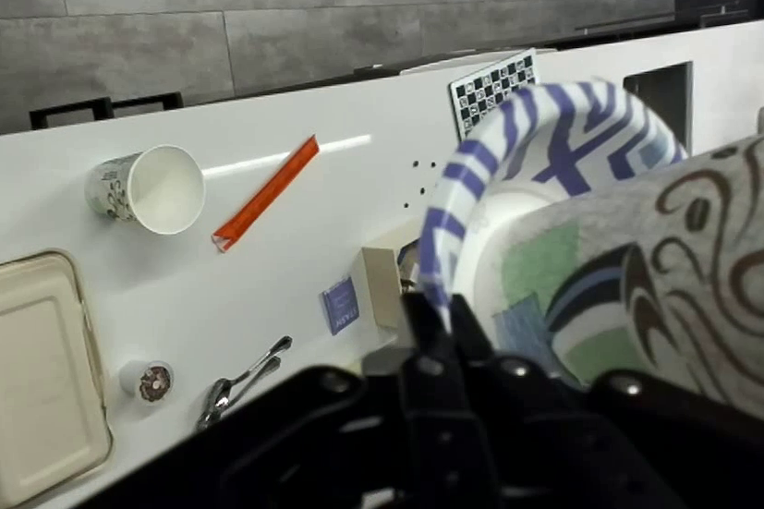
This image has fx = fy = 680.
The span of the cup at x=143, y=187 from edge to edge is 2.9 inches.
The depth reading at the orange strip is 33.9 inches.
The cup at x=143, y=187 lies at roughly 25.9 inches from the camera.
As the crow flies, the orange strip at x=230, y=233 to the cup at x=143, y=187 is 8.5 inches.
